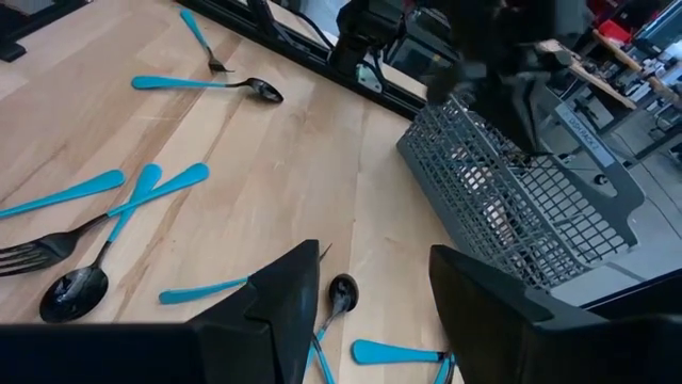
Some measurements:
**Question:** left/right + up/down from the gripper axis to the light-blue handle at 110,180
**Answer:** 23.0 cm left and 4.5 cm down

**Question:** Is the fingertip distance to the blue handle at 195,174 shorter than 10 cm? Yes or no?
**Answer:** no

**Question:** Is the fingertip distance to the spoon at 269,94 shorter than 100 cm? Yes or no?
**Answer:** yes

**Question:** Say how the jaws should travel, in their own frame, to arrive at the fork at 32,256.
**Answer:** 24.3 cm left, 7.7 cm down and 12.7 cm forward

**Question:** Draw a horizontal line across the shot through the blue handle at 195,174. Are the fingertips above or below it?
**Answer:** below

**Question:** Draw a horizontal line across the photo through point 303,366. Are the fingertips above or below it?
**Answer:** above

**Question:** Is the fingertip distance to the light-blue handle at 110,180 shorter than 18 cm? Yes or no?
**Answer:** no

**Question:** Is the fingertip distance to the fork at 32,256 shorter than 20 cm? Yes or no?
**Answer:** no

